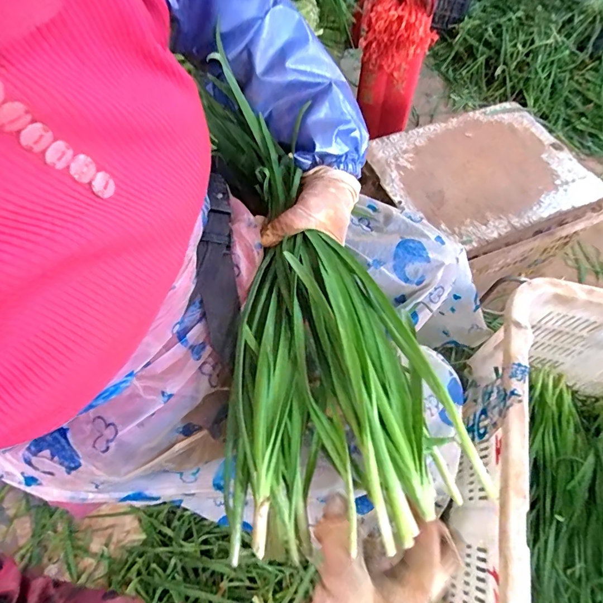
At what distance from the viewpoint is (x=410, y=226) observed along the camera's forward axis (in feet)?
1.498

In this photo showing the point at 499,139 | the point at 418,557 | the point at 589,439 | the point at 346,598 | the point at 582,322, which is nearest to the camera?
the point at 346,598

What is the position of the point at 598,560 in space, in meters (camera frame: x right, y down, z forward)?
(0.436, 0.380, 0.559)

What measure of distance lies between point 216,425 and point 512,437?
354mm

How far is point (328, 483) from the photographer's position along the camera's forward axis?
38.8 cm

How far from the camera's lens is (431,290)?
461 millimetres

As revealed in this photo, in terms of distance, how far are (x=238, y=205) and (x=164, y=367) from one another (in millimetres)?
167

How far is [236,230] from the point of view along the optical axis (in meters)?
0.352

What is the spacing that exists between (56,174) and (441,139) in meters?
0.780

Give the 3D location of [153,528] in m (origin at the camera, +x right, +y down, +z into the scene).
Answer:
(-0.257, 0.395, 0.664)

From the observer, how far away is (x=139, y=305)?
0.231 m

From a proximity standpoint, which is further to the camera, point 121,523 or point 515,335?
point 121,523

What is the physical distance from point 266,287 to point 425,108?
1144 millimetres

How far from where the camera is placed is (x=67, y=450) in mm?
287

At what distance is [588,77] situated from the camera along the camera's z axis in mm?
1111

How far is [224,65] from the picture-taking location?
32.1 centimetres

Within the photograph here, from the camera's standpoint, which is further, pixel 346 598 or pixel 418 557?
pixel 418 557

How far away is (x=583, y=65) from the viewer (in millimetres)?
1117

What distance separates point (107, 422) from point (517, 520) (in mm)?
432

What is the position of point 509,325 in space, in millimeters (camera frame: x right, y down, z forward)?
(288, 34, 528)

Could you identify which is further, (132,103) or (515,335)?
(515,335)

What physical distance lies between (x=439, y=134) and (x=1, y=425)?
2.784 ft

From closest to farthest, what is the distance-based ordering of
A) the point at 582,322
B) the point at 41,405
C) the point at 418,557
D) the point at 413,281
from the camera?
the point at 41,405 < the point at 418,557 < the point at 413,281 < the point at 582,322
